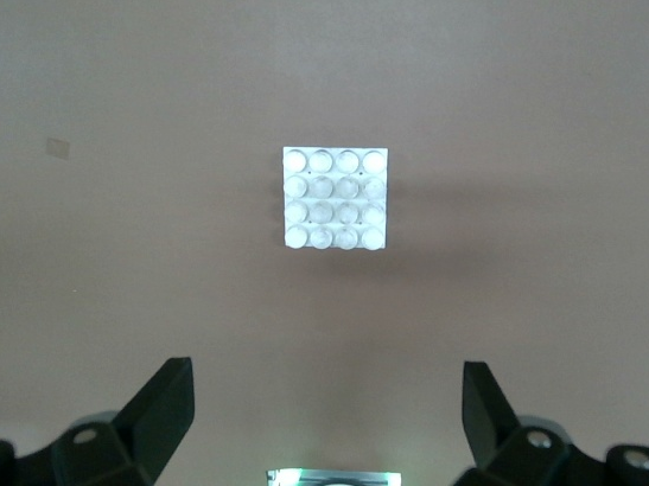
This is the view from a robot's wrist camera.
The axial distance from the jaws to the white square studded plate at pixel x=333, y=186 is 0.403 m.
